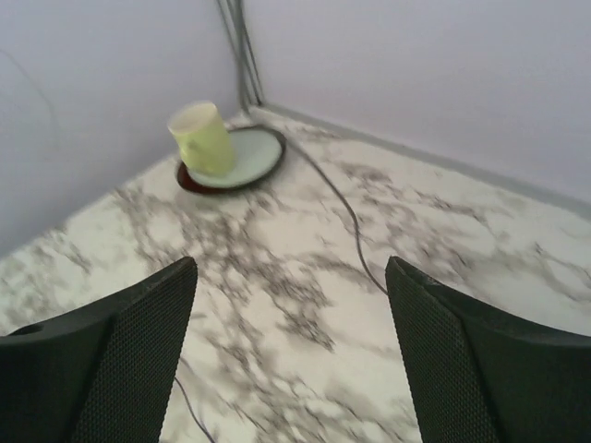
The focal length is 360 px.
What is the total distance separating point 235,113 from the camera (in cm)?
86.4

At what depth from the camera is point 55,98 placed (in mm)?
613

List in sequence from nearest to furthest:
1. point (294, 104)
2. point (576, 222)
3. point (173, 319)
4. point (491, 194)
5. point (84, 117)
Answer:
point (173, 319), point (576, 222), point (491, 194), point (84, 117), point (294, 104)

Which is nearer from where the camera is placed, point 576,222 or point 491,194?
point 576,222

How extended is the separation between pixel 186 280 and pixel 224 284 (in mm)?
346

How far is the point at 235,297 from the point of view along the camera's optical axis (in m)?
0.450

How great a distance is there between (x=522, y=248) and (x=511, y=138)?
162 mm

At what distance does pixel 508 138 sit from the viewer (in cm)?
48.8

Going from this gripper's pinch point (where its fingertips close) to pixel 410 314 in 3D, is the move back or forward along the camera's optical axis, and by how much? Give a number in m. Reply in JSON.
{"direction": "back", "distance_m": 0.032}

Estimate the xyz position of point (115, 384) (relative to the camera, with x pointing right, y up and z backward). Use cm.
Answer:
(-4.1, -3.7, -8.2)

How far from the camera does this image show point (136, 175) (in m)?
0.764

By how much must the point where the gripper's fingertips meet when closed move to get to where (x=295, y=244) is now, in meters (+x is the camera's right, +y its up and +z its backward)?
(0.002, -0.010, -0.346)

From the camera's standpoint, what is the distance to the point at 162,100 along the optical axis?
2.425 ft

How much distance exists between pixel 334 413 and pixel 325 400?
0.57 inches

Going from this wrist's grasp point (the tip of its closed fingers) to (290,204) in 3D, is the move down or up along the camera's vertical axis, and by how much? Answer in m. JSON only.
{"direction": "up", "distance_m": 0.047}

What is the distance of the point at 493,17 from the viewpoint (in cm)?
41.6

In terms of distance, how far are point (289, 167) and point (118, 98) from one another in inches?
14.06

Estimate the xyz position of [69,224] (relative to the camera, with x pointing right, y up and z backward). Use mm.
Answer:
(-411, -3, -649)

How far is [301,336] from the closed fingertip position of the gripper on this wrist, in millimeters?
266

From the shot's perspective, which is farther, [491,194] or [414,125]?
[414,125]

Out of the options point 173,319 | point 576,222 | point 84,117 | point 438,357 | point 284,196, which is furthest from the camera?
point 84,117

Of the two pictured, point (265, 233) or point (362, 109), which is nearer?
point (265, 233)

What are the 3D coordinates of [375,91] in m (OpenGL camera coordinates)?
(0.132, 0.222, -0.611)

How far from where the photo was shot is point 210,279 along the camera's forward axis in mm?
483

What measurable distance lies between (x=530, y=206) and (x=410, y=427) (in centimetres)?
31.7

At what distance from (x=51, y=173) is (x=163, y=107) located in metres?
0.246

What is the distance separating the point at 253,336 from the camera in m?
0.405
